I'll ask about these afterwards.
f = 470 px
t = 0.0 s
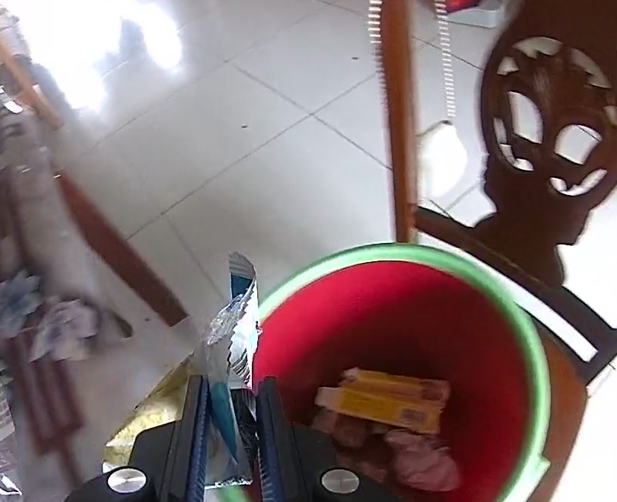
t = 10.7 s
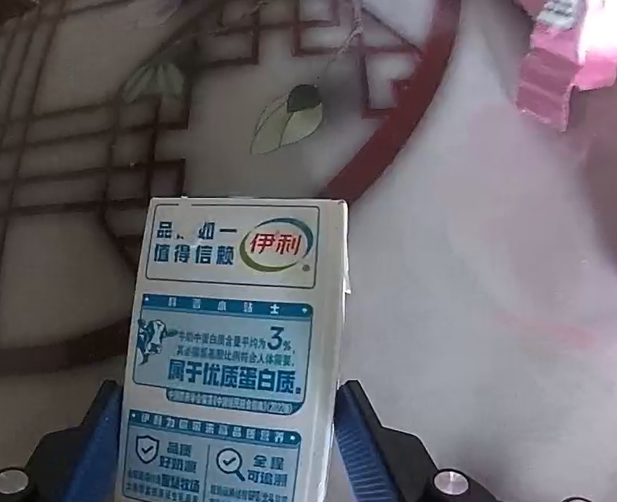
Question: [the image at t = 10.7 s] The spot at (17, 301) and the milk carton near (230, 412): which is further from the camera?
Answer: The spot at (17, 301).

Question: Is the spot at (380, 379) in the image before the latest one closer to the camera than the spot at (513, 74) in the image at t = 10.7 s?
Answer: No.

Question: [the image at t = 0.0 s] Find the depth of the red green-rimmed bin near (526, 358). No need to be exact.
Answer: About 12 in.

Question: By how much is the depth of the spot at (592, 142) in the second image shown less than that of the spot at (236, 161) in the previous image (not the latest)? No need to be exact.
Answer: 53 in.

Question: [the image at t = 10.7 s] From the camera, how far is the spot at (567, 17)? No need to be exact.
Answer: About 5 in.

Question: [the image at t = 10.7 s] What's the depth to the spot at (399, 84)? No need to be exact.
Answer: About 7 in.

